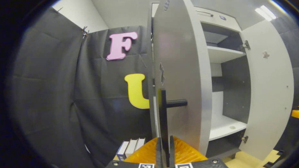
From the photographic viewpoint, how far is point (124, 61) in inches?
30.13

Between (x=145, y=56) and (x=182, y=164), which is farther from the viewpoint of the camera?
(x=145, y=56)

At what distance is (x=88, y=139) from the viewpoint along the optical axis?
0.682 meters

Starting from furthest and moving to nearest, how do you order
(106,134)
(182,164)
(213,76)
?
(106,134) → (213,76) → (182,164)

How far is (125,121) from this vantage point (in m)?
0.724

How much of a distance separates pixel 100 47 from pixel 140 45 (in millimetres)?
353

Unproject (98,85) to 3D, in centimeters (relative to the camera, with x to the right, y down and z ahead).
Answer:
(-39.4, 0.4, 73.0)

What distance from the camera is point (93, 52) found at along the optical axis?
750mm

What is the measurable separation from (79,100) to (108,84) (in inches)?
11.88

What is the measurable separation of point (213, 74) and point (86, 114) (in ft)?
3.081

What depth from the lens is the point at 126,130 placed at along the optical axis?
0.719 metres

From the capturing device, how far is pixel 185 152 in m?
0.075

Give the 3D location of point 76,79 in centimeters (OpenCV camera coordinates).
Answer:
(-62.3, -4.5, 70.8)

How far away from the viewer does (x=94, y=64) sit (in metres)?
0.741

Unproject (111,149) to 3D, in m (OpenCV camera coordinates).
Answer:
(-0.381, 0.667, 0.708)

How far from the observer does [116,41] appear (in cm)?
77.4

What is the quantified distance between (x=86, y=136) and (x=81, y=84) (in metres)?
0.519

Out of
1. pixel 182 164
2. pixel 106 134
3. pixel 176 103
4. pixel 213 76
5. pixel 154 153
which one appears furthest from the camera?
pixel 106 134

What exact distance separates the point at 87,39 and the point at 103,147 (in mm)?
1132

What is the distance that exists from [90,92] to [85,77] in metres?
0.144

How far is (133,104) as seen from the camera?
0.742 meters

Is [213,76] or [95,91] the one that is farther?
[95,91]
